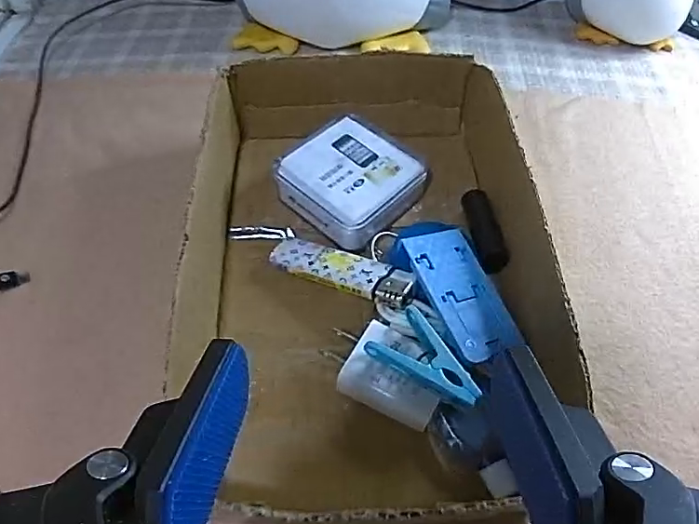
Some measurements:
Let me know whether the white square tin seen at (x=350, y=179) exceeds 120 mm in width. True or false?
false
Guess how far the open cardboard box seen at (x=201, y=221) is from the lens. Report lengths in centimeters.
28.7 cm
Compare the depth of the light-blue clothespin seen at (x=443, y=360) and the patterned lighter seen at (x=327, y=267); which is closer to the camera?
the light-blue clothespin
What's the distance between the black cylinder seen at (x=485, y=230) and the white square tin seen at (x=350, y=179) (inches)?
3.2 in
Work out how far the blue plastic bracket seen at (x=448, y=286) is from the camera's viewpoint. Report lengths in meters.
0.285 m
